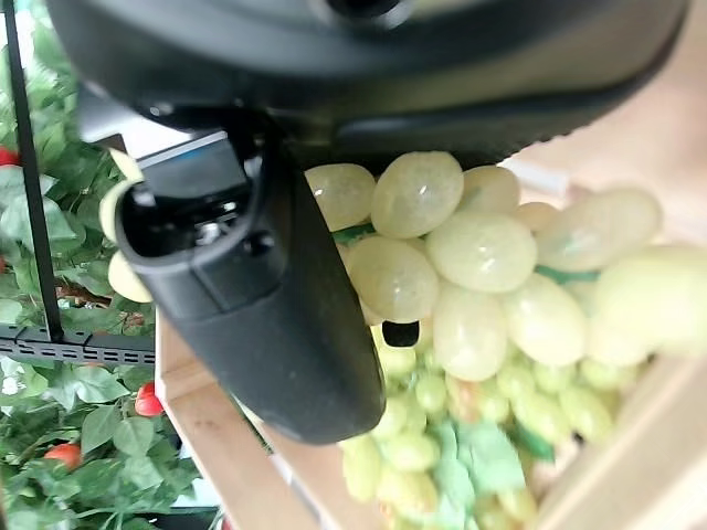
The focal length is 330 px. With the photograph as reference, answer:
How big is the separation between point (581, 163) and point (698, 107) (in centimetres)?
5.0

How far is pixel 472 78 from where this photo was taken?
48mm

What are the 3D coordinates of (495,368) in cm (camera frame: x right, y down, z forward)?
(4.7, 3.0, 10.9)

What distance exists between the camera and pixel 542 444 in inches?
6.19

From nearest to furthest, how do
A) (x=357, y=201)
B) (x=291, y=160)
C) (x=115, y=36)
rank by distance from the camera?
1. (x=115, y=36)
2. (x=291, y=160)
3. (x=357, y=201)

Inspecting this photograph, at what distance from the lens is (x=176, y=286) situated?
0.179ft

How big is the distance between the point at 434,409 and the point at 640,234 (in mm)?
120

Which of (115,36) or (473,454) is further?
(473,454)

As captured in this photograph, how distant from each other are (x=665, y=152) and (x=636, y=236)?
116mm

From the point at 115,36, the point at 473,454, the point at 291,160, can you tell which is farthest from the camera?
the point at 473,454

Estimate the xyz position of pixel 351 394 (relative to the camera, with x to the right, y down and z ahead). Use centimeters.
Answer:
(0.0, 3.0, 8.5)

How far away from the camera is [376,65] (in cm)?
4.6

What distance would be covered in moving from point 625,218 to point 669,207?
122 millimetres

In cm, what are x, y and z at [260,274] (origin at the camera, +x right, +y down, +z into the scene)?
(-1.5, 0.0, 5.5)

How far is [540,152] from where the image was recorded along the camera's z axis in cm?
17.6

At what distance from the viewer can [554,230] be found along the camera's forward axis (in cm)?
10.1

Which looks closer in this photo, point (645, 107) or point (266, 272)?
point (266, 272)

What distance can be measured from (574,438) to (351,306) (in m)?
0.140

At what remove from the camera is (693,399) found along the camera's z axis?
120 millimetres

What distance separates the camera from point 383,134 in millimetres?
62

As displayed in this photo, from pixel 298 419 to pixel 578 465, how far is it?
0.142 metres

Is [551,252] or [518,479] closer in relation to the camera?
[551,252]

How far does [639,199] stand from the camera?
0.092 meters
